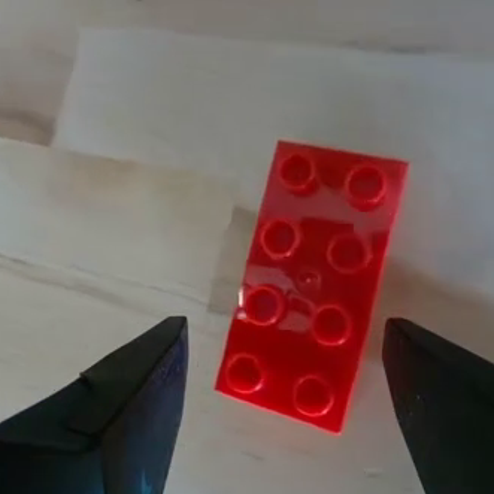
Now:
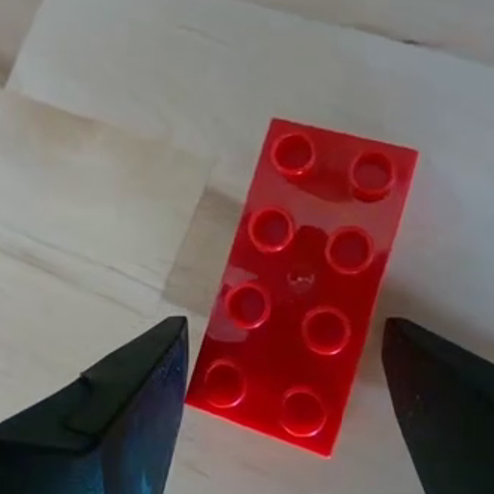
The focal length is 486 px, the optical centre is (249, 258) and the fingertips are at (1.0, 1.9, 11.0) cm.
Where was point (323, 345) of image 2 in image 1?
[328, 337]
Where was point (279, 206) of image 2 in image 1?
[286, 218]
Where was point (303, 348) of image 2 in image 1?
[311, 340]
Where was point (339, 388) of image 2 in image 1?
[345, 374]
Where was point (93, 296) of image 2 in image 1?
[146, 315]
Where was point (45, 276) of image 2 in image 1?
[103, 303]
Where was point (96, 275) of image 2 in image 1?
[146, 296]
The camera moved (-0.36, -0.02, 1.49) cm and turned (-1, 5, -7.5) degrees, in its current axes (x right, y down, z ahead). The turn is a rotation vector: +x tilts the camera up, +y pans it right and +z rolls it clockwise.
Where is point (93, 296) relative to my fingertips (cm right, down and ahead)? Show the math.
Match in image 1: (146, 315)
Lens distortion: small
Without the rotation = (146, 315) rotated by (1, -5, 7.5) degrees = (95, 291)
Parallax in y = 291 - 296 = -5 px, too small to triangulate
Estimated depth ≈ 12.7 cm
Right of the camera = (x - centre x) * depth / focal length = (93 - 249) * 12.7 / 486 = -4.1 cm
Down from the camera = (y - centre y) * depth / focal length = (296 - 258) * 12.7 / 486 = 1.0 cm
Offset = (right, down, depth) - fingertips = (-4.1, 1.0, 12.7) - (1.0, 1.9, 11.0) = (-5.1, -0.9, 1.7) cm
Between the fingers? no
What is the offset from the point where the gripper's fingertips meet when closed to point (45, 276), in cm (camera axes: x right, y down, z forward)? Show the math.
Match in image 1: (103, 303)
Lens distortion: small
Without the rotation = (103, 303) rotated by (1, -5, 7.5) degrees = (51, 273)
Parallax in x = 51 - 45 = 6 px, too small to triangulate
Estimated depth ≈ 13.1 cm
Right of the camera = (x - centre x) * depth / focal length = (45 - 249) * 13.1 / 486 = -5.5 cm
Down from the camera = (y - centre y) * depth / focal length = (276 - 258) * 13.1 / 486 = 0.5 cm
Offset = (right, down, depth) - fingertips = (-5.5, 0.5, 13.1) - (1.0, 1.9, 11.0) = (-6.5, -1.4, 2.1) cm
Between the fingers? no
